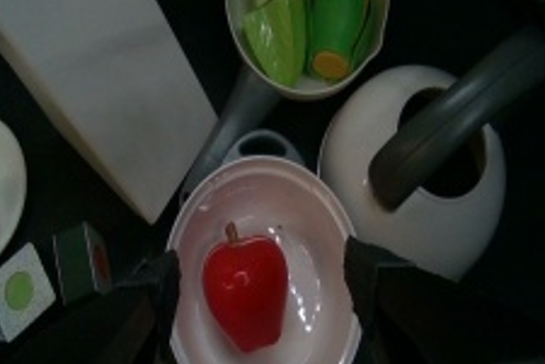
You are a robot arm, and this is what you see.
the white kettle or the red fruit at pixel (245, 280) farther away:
The red fruit.
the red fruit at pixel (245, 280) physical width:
0.050 m.
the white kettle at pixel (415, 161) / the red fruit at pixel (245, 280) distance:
0.102 m.
